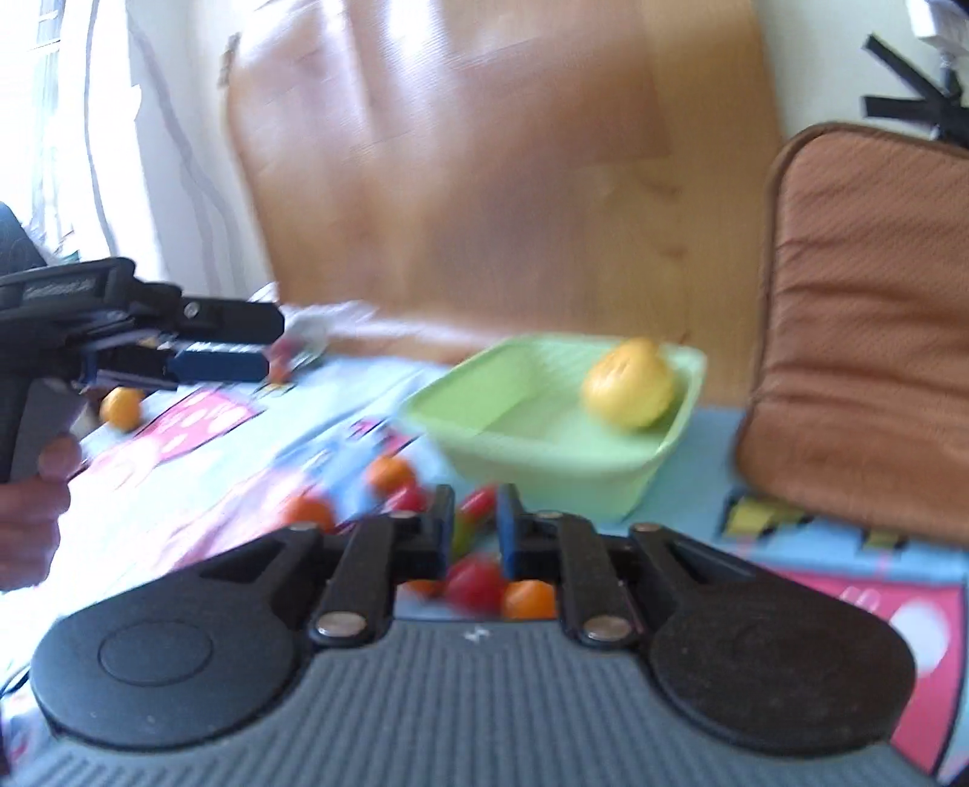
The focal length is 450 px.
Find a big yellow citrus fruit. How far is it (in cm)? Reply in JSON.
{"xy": [630, 384], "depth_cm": 28.9}
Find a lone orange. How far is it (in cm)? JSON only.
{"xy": [120, 406], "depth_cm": 46.2}
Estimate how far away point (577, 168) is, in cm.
34.3
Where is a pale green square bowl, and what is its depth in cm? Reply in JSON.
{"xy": [544, 460], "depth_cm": 22.2}
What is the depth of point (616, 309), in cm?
40.4
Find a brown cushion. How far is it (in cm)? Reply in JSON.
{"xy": [860, 326], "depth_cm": 24.8}
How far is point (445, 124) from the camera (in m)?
0.388
